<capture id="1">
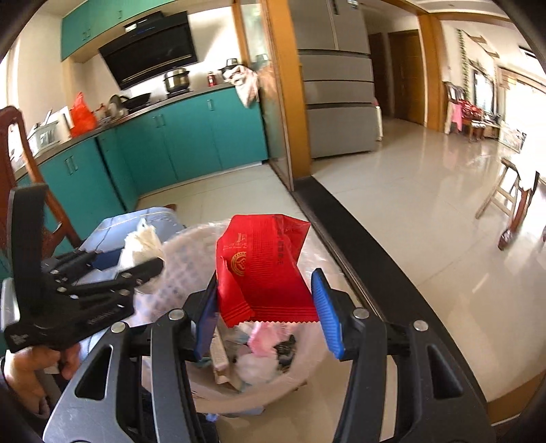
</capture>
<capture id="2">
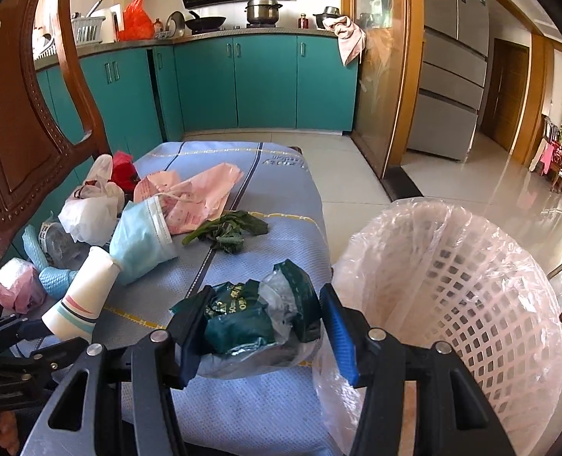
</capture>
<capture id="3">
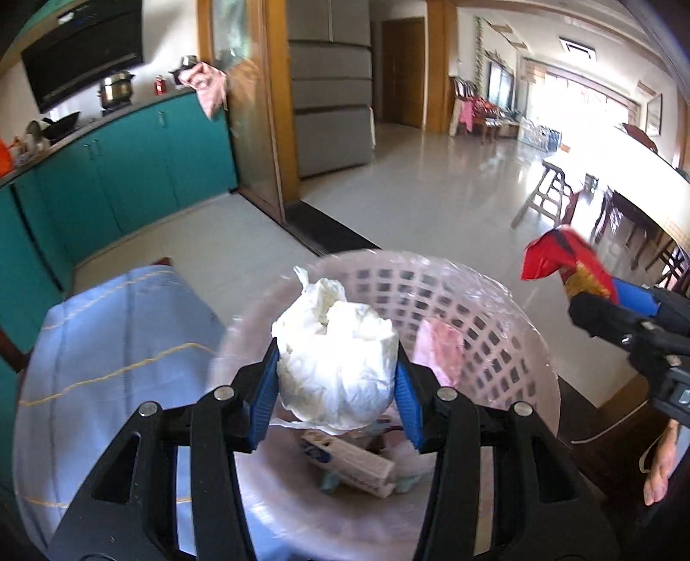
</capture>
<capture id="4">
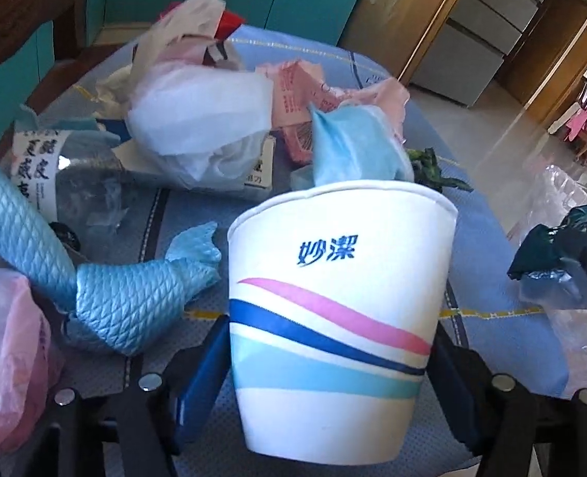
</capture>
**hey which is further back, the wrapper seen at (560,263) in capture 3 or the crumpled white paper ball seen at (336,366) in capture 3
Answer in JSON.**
{"estimate": "wrapper"}

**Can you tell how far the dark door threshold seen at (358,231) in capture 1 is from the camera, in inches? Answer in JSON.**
{"estimate_in": 37.0}

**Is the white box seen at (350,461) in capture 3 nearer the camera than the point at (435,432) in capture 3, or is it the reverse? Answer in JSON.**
{"estimate": "point at (435,432) in capture 3"}

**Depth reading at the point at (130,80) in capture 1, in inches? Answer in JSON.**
{"estimate_in": 55.8}

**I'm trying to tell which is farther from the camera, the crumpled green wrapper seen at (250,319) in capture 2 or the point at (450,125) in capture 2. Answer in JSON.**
{"estimate": "point at (450,125) in capture 2"}

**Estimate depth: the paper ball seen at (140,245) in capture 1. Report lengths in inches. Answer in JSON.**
{"estimate_in": 7.1}

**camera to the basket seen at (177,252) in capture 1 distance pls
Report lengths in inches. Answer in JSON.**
{"estimate_in": 11.9}

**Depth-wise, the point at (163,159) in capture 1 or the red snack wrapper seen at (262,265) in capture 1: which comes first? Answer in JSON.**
{"estimate": "red snack wrapper seen at (262,265) in capture 1"}

